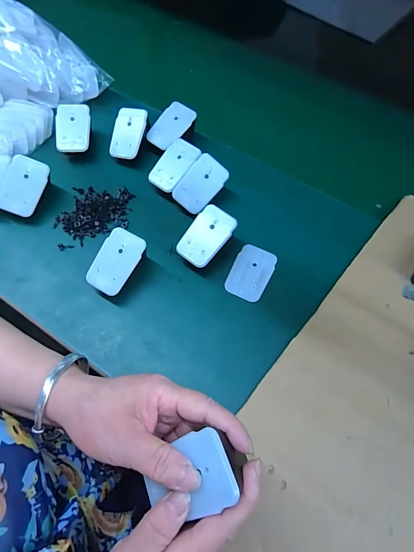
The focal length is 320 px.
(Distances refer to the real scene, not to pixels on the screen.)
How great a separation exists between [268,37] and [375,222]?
622mm

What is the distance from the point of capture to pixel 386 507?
0.270 meters

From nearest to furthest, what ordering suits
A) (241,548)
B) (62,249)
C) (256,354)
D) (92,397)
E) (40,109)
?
(92,397) < (241,548) < (256,354) < (62,249) < (40,109)

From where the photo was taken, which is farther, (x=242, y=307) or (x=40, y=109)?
(x=40, y=109)

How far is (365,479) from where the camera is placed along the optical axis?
27.8cm

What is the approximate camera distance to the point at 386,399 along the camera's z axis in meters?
0.310

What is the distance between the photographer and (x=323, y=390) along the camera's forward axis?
0.310 m

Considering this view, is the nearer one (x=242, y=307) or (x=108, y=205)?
(x=242, y=307)

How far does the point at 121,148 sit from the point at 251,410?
36.3cm

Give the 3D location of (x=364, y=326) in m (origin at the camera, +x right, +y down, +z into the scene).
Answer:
(0.172, 0.056, 0.345)

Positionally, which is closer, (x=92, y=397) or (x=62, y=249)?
(x=92, y=397)

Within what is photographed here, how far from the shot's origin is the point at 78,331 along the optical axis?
0.341 meters

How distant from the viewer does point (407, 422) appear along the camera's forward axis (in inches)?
11.85

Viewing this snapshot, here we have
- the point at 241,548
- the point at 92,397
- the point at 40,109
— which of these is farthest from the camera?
the point at 40,109

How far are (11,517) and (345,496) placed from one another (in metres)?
0.255

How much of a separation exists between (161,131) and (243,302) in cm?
26.5

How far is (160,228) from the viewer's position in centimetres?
40.7

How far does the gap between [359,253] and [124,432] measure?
32.7cm

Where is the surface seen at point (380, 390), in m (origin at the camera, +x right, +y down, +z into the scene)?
(0.172, 0.114, 0.313)

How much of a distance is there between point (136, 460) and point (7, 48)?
1.685 feet

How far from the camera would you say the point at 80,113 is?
17.23 inches

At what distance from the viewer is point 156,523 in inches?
7.44

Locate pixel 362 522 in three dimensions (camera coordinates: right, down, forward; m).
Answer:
(0.131, 0.208, 0.267)
